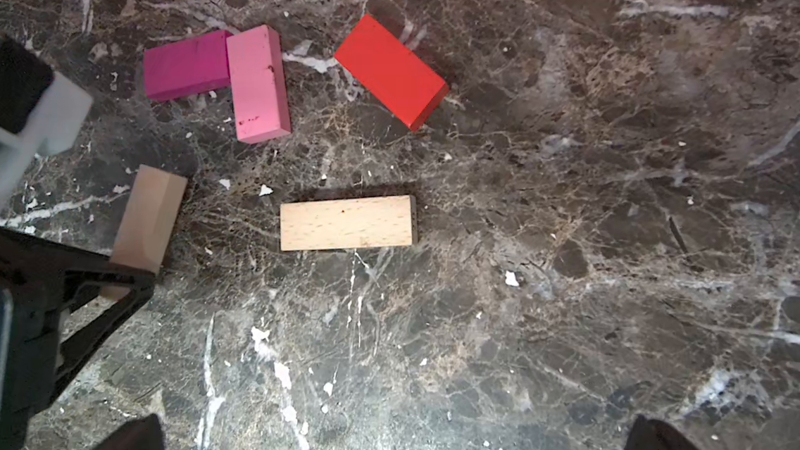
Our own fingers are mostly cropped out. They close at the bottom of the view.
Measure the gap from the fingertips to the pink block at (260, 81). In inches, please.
About 8.7 inches
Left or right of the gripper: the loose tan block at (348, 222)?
Left
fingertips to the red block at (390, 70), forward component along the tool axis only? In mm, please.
About 191 millimetres
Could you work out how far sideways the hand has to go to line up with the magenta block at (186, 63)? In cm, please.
Left by 12.8 centimetres
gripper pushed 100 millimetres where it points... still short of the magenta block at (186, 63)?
Yes
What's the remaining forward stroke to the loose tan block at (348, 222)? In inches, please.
About 6.1 inches
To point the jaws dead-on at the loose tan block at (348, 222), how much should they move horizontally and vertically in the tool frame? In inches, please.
Left by 0.9 inches; down by 1.9 inches
